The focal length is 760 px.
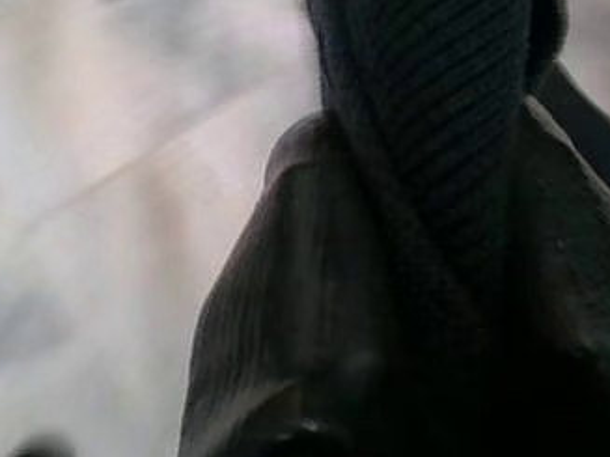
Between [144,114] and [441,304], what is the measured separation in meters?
0.853

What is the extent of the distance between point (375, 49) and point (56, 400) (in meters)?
0.787

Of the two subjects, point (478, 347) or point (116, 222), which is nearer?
point (478, 347)

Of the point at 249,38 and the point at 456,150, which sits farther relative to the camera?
the point at 249,38

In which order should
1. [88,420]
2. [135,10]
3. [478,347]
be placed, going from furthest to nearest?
[135,10] > [88,420] > [478,347]

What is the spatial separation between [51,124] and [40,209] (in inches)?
4.10

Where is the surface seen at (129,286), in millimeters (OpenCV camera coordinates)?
(-189, 61, 827)

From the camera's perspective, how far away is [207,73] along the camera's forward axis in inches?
35.00

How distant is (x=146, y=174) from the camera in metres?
0.858

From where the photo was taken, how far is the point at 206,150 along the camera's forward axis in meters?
0.861

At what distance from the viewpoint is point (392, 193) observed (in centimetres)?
6.3

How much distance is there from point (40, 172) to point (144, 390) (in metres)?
0.280

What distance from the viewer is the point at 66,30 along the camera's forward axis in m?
0.916

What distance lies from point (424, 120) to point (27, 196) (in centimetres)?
86.0

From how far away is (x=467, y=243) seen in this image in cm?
6.2

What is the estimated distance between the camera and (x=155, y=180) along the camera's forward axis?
2.807 feet

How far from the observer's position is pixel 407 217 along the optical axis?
0.062m

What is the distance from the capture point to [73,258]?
836 millimetres

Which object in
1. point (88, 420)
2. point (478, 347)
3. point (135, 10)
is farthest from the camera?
point (135, 10)

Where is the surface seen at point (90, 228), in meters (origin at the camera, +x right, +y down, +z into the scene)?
(-0.238, -0.001, 0.846)

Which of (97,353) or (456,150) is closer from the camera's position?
(456,150)

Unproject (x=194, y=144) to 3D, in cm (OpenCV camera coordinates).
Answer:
(-12.6, -9.7, 86.4)
